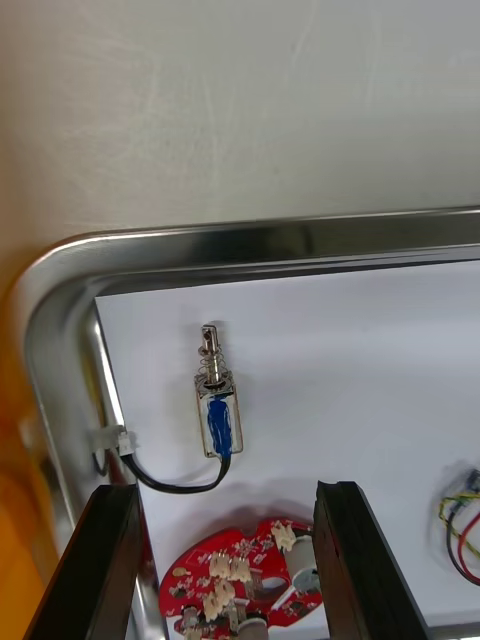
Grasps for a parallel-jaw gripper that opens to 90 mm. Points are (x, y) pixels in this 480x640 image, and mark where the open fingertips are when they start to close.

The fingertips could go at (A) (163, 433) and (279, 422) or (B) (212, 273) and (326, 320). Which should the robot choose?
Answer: A

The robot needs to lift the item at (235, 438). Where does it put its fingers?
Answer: [[173, 416], [266, 409]]

